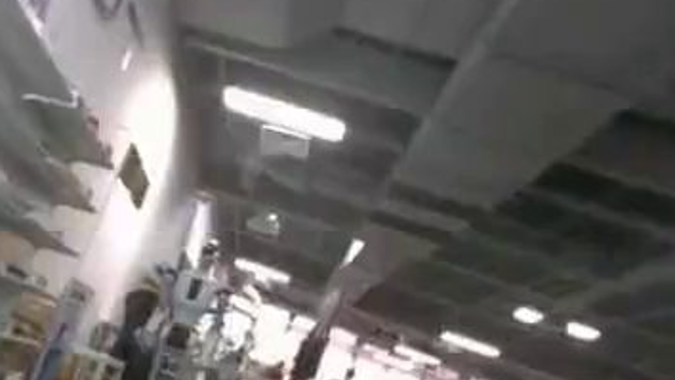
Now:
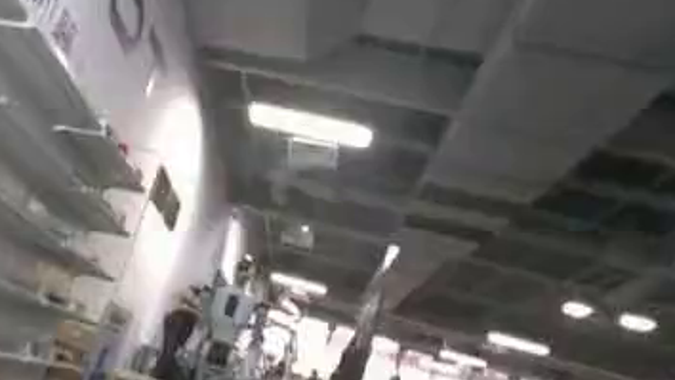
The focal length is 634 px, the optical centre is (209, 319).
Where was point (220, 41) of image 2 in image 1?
[199, 21]
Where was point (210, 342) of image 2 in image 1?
[171, 324]
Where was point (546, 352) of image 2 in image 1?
[496, 354]
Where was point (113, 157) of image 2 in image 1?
[83, 130]
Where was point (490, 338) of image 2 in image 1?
[444, 338]
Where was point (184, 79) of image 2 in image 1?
[160, 56]
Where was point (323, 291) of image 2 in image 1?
[285, 280]
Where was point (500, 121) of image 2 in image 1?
[470, 125]
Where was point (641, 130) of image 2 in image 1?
[602, 146]
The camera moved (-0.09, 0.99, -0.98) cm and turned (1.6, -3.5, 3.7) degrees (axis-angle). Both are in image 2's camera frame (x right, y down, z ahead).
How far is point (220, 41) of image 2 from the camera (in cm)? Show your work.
Match in image 1: (199, 21)
Lens distortion: small
Without the rotation = (199, 21) rotated by (-1.6, 3.5, -3.7) degrees = (219, 42)
Parallax in x = 219 - 220 = -1 px, too small to triangulate
Depth by eye ≈ 575.5 cm
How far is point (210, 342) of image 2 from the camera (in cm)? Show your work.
Match in image 1: (171, 324)
Lens distortion: small
Without the rotation = (171, 324) rotated by (-1.6, 3.5, -3.7) degrees = (211, 343)
Parallax in x = 211 - 210 = 1 px, too small to triangulate
Depth by eye ≈ 494.0 cm
